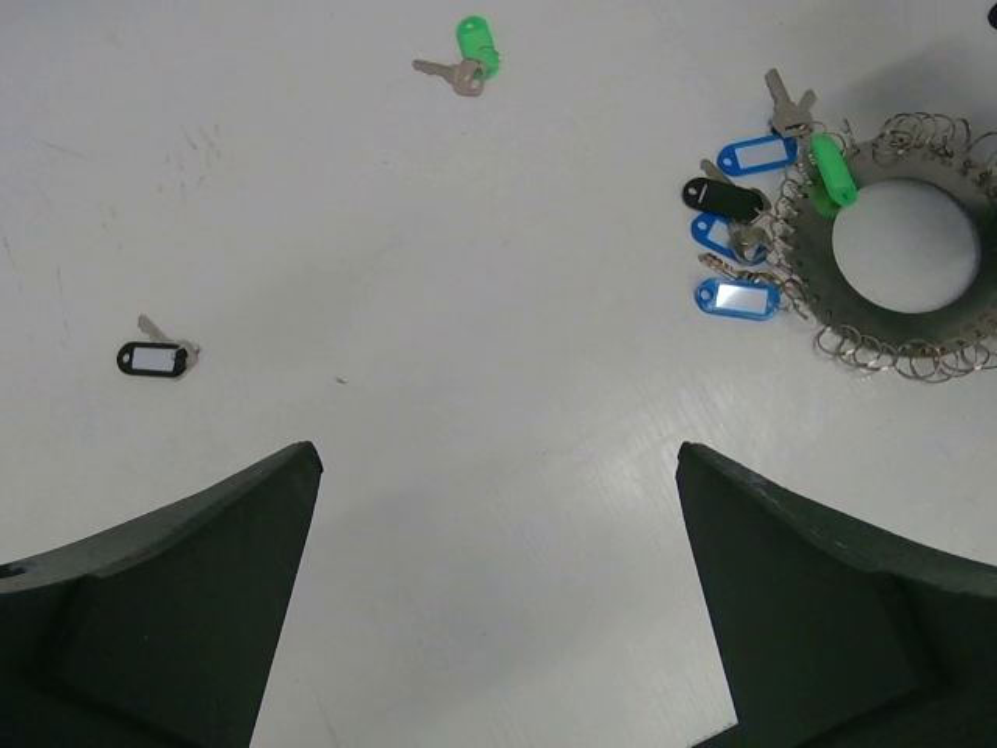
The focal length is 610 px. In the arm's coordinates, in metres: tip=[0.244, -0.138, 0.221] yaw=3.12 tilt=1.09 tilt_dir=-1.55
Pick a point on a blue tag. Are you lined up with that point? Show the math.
Blue tag: at (773, 151)
Going straight down, the gripper lands at: (534, 486)
Gap right in the image ~ 0.154 m
Gap up in the image ~ 0.206 m
Image right, in the arm's axes = (cos(yaw), sin(yaw)) = (cos(3.12), sin(3.12)) = (-1.000, 0.022)
Image up, in the arm's axes = (-sin(yaw), cos(yaw)) = (-0.022, -1.000)
Move = gap right * image right + gap up * image up = 0.154 * (-1.000, 0.022) + 0.206 * (-0.022, -1.000) = (-0.159, -0.203) m
Goal = tip + move = (0.244, -0.138) + (-0.159, -0.203) = (0.085, -0.341) m
Length of the move = sqrt((-0.159)**2 + (-0.203)**2) = 0.258 m
Lined up (within 0.02 m)? 0.258 >= 0.02, so no
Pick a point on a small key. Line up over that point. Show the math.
Small key: at (790, 117)
Going straight down, the gripper lands at: (534, 486)
Gap right in the image ~ 0.166 m
Gap up in the image ~ 0.230 m
Image right, in the arm's axes = (cos(yaw), sin(yaw)) = (cos(3.12), sin(3.12)) = (-1.000, 0.022)
Image up, in the arm's axes = (-sin(yaw), cos(yaw)) = (-0.022, -1.000)
Move = gap right * image right + gap up * image up = 0.166 * (-1.000, 0.022) + 0.230 * (-0.022, -1.000) = (-0.171, -0.226) m
Goal = tip + move = (0.244, -0.138) + (-0.171, -0.226) = (0.073, -0.364) m
Length of the move = sqrt((-0.171)**2 + (-0.226)**2) = 0.283 m
Lined up already (within 0.02 m)? 0.283 >= 0.02, so no
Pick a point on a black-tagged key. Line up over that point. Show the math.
Black-tagged key: at (708, 195)
Going straight down, the gripper lands at: (534, 486)
Gap right in the image ~ 0.110 m
Gap up in the image ~ 0.177 m
Image right, in the arm's axes = (cos(yaw), sin(yaw)) = (cos(3.12), sin(3.12)) = (-1.000, 0.022)
Image up, in the arm's axes = (-sin(yaw), cos(yaw)) = (-0.022, -1.000)
Move = gap right * image right + gap up * image up = 0.110 * (-1.000, 0.022) + 0.177 * (-0.022, -1.000) = (-0.114, -0.175) m
Goal = tip + move = (0.244, -0.138) + (-0.114, -0.175) = (0.130, -0.313) m
Length of the move = sqrt((-0.114)**2 + (-0.175)**2) = 0.209 m
Lined up already (within 0.02 m)? 0.209 >= 0.02, so no
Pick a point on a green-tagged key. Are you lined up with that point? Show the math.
Green-tagged key: at (826, 151)
Going straight down, the gripper lands at: (534, 486)
Gap right in the image ~ 0.179 m
Gap up in the image ~ 0.197 m
Image right, in the arm's axes = (cos(yaw), sin(yaw)) = (cos(3.12), sin(3.12)) = (-1.000, 0.022)
Image up, in the arm's axes = (-sin(yaw), cos(yaw)) = (-0.022, -1.000)
Move = gap right * image right + gap up * image up = 0.179 * (-1.000, 0.022) + 0.197 * (-0.022, -1.000) = (-0.183, -0.193) m
Goal = tip + move = (0.244, -0.138) + (-0.183, -0.193) = (0.061, -0.331) m
Length of the move = sqrt((-0.183)**2 + (-0.193)**2) = 0.266 m
Lined up (within 0.02 m)? 0.266 >= 0.02, so no
